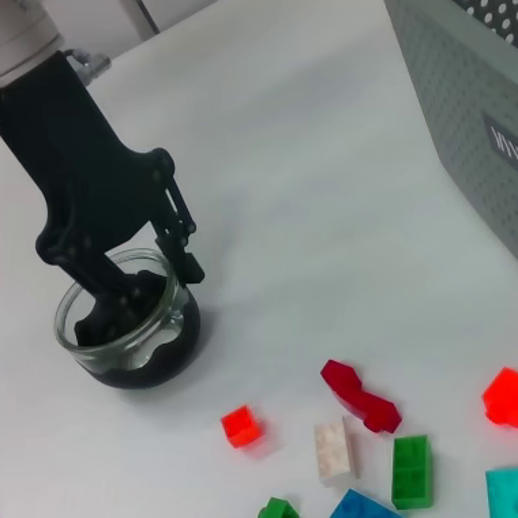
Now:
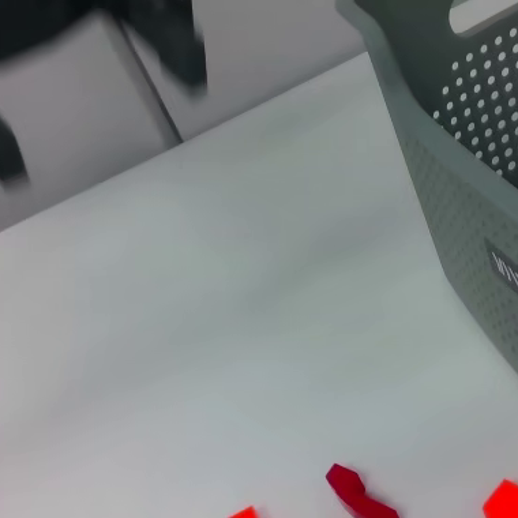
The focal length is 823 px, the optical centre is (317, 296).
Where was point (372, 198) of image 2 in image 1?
[361, 83]
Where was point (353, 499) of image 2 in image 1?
[349, 394]
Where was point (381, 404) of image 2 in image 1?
[375, 297]
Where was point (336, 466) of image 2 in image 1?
[330, 362]
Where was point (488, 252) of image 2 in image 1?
[486, 127]
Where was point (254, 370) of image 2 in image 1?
[243, 268]
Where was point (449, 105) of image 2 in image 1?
out of view
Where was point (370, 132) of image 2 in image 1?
[356, 13]
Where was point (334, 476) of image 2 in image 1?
[329, 372]
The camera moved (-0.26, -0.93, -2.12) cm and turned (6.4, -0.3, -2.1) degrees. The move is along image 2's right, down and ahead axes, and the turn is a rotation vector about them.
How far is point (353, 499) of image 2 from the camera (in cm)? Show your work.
In image 1: (349, 394)
Lens distortion: small
Without the rotation = (349, 394) rotated by (-6.4, 0.3, 2.1) degrees = (349, 490)
Disparity in y = 490 − 499 = -9 px, too small to triangulate
Estimated depth ≈ 41.6 cm
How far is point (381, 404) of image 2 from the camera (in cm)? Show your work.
In image 1: (375, 297)
Lens distortion: small
Without the rotation = (375, 297) rotated by (-6.4, 0.3, 2.1) degrees = (378, 392)
Disparity in y = 392 − 404 = -12 px
Pixels from centre = 392 − 296 = 96 px
Depth = (focal length × move down − pixels from centre × move ahead) / disparity = (823 × (-0.93) − 96 × (-2.12)) / (-12) = (-765.39 − (-203.52)) / (-12) = -561.87 / (-12) = 46.8 cm
